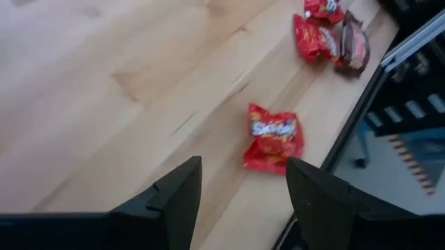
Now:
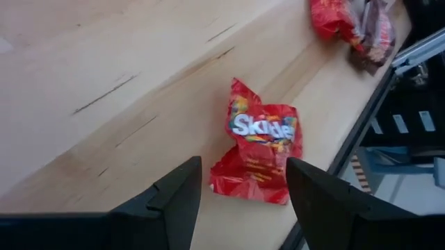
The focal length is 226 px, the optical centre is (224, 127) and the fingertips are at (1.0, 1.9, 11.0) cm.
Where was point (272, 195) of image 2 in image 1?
[284, 170]
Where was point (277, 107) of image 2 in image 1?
[282, 115]
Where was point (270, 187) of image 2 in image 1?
[282, 165]
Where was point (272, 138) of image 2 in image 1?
[278, 134]
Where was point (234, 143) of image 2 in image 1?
[254, 140]
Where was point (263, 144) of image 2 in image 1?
[272, 138]
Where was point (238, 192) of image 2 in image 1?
[261, 168]
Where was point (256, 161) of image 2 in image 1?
[269, 149]
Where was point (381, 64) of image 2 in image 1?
[362, 69]
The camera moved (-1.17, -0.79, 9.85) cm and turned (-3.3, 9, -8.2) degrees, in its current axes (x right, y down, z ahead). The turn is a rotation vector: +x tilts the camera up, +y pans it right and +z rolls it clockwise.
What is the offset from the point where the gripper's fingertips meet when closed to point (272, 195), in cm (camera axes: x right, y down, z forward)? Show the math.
Same point in image 1: (284, 170)
Lens distortion: small
Corrected for the turn = (284, 170) rotated by (3.3, -9, 8.2) degrees = (241, 161)
Parallax in y = 161 − 195 = -34 px
Pixels from centre = 161 − 127 = 34 px
Depth = (focal length × move down − pixels from centre × move ahead) / parallax = (226 × (-0.79) − 34 × 9.85) / (-34) = (-178.54 − 334.9) / (-34) = -513.44 / (-34) = 15.1 cm
Right of the camera = (x − centre x) × depth / focal length = (272 − 224) × 15.1 / 226 = 3.2 cm
Down from the camera = (y − centre y) × depth / focal length = (195 − 127) × 15.1 / 226 = 4.5 cm
Offset = (right, down, depth) − fingertips = (3.2, 4.5, 15.1) − (1.0, 1.9, 11.0) = (2.2, 2.6, 4.1) cm
Between the fingers? no
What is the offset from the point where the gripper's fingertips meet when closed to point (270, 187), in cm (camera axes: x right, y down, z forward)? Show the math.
Same point in image 1: (282, 165)
Lens distortion: small
Corrected for the turn = (282, 165) rotated by (3.3, -9, 8.2) degrees = (240, 156)
Parallax in y = 156 − 187 = -31 px
Pixels from centre = 156 − 127 = 29 px
Depth = (focal length × move down − pixels from centre × move ahead) / parallax = (226 × (-0.79) − 29 × 9.85) / (-31) = (-178.54 − 285.65) / (-31) = -464.19 / (-31) = 15.0 cm
Right of the camera = (x − centre x) × depth / focal length = (270 − 224) × 15.0 / 226 = 3.1 cm
Down from the camera = (y − centre y) × depth / focal length = (187 − 127) × 15.0 / 226 = 4.0 cm
Offset = (right, down, depth) − fingertips = (3.1, 4.0, 15.0) − (1.0, 1.9, 11.0) = (2.1, 2.1, 4.0) cm
Between the fingers? no
